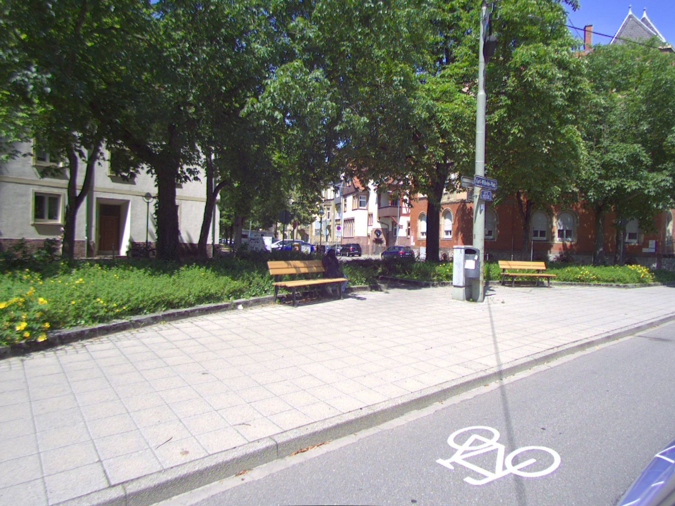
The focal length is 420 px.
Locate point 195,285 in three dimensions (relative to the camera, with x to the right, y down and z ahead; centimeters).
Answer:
(-251, 55, 742)

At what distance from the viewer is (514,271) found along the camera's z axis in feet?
49.3

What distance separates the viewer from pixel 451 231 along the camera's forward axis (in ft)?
123

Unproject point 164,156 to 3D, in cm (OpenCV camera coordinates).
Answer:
(-490, -265, 1181)

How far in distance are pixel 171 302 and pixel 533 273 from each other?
1185cm

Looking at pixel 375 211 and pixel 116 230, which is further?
pixel 375 211

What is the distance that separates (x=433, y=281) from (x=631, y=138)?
47.3 ft

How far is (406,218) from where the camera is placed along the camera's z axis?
5480 cm

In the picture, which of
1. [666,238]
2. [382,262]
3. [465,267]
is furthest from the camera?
[666,238]

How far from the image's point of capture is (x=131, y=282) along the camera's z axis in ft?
21.3

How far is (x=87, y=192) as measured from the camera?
23925 millimetres

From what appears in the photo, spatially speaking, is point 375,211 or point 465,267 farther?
point 375,211

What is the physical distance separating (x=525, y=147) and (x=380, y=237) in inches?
1683

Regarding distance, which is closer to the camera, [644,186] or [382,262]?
[382,262]

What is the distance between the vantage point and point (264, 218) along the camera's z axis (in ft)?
205

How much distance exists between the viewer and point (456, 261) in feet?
34.6

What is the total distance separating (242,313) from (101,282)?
2.20 m

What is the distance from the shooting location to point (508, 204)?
116ft

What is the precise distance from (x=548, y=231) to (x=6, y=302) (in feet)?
123

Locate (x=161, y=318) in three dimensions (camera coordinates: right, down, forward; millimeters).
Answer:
(-2617, 941, 6201)

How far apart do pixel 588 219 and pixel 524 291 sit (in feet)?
86.9

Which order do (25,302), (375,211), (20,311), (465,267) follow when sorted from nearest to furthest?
(20,311)
(25,302)
(465,267)
(375,211)

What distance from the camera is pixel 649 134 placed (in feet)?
66.0
